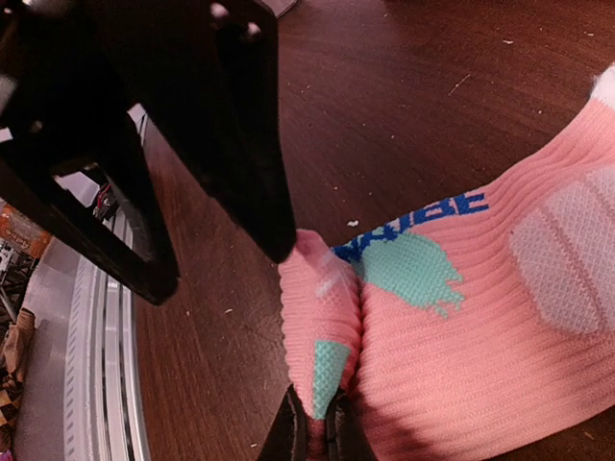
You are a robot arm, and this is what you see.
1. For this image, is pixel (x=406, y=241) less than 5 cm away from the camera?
no
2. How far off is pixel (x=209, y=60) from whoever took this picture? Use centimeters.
around 6 cm
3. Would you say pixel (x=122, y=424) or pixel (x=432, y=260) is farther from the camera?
pixel (x=122, y=424)
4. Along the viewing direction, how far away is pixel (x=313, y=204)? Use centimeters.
around 15 cm
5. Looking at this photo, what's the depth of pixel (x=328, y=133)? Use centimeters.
around 18 cm
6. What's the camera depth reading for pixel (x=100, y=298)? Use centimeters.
around 25 cm
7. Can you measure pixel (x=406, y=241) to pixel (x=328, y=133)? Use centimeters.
around 10 cm
